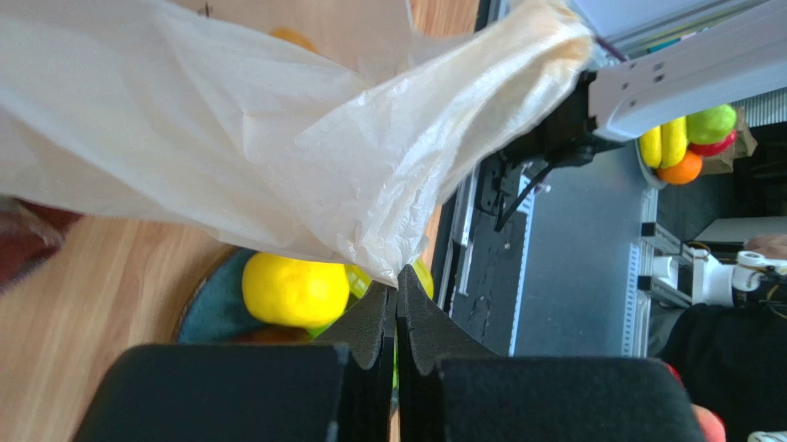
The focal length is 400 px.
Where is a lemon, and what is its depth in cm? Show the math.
Location: (296, 290)
Endpoints: (241, 284), (347, 300)
Apparent size = √((347 − 241)² + (300 − 284)²) = 107 px
Real size ≈ 7.2 cm
Distance from the camera = focal length × real size ÷ apparent size = 400 × 7.2 ÷ 107 = 26.9 cm
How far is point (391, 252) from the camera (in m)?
0.121
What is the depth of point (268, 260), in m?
0.259
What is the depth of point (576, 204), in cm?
63.3
